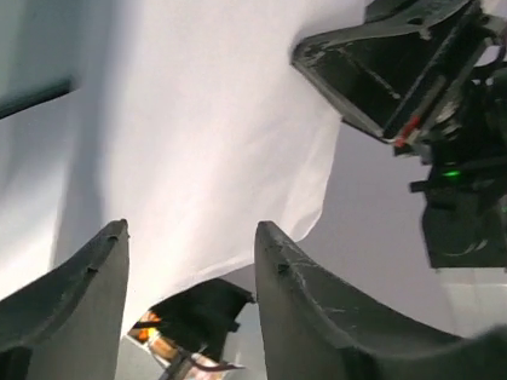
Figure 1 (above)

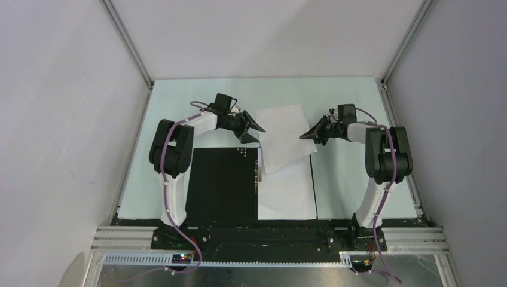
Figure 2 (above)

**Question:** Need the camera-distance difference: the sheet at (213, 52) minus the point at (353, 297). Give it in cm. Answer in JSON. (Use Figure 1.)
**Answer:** {"answer_cm": 13.3}

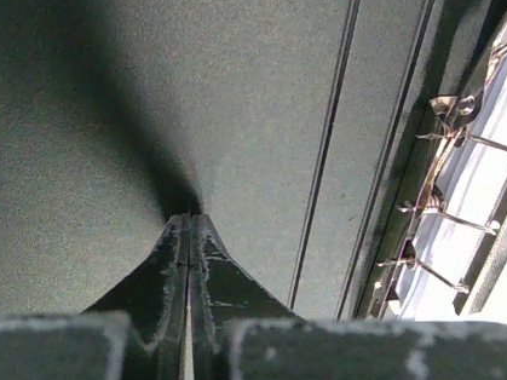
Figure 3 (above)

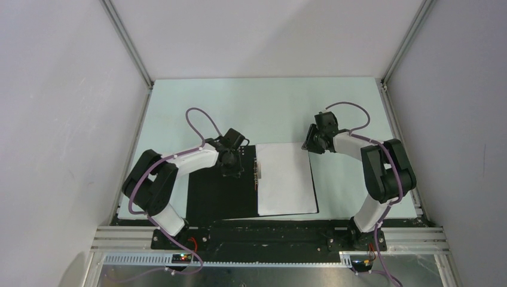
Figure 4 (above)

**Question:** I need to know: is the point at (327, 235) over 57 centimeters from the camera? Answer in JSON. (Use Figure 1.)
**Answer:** {"answer": true}

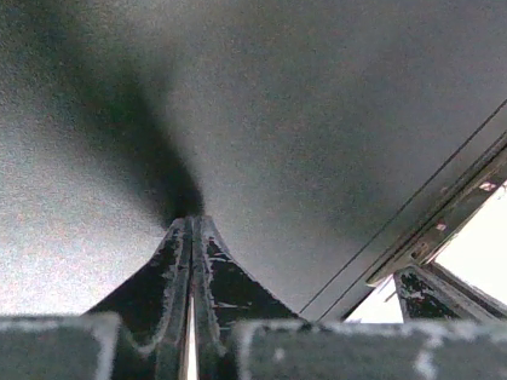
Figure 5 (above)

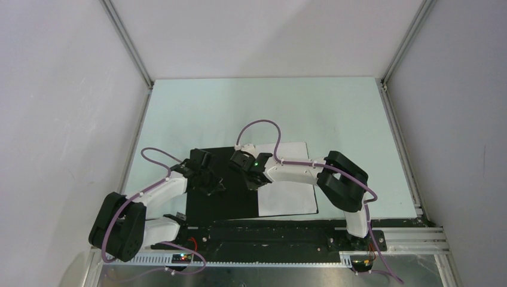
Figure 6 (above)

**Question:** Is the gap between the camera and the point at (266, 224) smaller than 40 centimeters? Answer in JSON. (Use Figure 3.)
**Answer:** {"answer": true}

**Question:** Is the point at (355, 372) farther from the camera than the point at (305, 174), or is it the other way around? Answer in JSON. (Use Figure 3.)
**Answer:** {"answer": "point at (305, 174)"}

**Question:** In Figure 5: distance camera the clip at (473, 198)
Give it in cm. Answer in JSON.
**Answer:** {"answer_cm": 22.9}

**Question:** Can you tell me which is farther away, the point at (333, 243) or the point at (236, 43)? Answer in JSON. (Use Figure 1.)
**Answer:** {"answer": "point at (333, 243)"}

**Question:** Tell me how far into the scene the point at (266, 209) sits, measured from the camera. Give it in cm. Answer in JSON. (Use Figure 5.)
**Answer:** {"answer_cm": 16.4}

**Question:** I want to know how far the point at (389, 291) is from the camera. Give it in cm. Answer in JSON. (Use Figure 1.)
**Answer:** {"answer_cm": 86.5}

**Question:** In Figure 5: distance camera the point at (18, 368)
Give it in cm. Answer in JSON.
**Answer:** {"answer_cm": 3.1}

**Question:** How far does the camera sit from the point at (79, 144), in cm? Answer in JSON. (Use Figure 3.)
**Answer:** {"answer_cm": 12.5}

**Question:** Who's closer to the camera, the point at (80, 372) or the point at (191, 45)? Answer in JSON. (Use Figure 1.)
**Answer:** {"answer": "point at (80, 372)"}

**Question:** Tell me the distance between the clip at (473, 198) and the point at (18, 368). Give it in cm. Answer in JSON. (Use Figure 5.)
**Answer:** {"answer_cm": 22.4}

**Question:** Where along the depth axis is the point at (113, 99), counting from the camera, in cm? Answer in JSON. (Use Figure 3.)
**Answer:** {"answer_cm": 12.0}

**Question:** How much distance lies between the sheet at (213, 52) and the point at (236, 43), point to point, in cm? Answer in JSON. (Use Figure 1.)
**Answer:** {"answer_cm": 1.5}

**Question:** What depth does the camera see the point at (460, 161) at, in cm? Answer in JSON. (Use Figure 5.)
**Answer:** {"answer_cm": 20.7}

